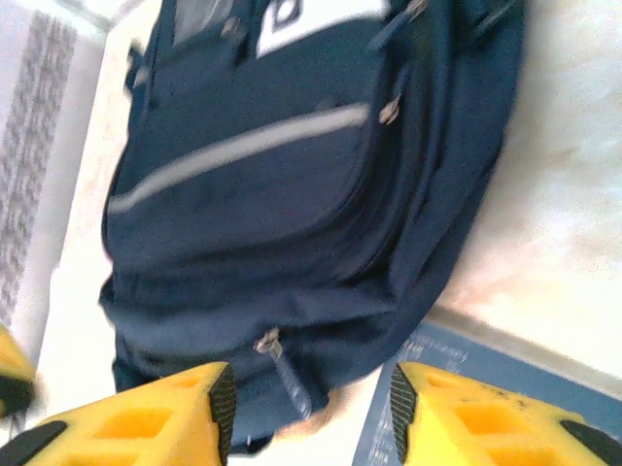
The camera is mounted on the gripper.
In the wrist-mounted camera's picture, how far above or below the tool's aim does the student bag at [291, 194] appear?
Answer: up: 0.006 metres
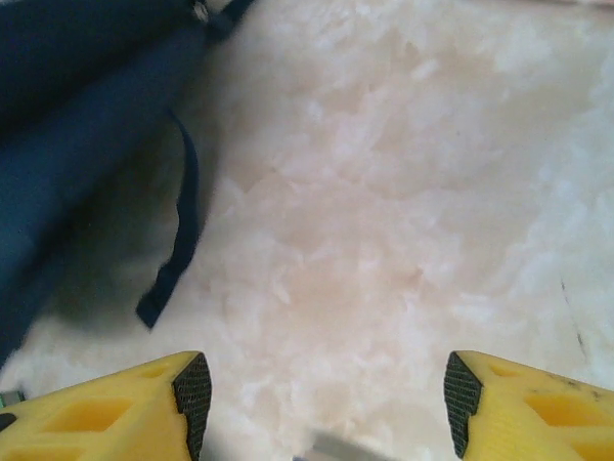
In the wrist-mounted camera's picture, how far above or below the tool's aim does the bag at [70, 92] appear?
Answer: up: 0.039 metres
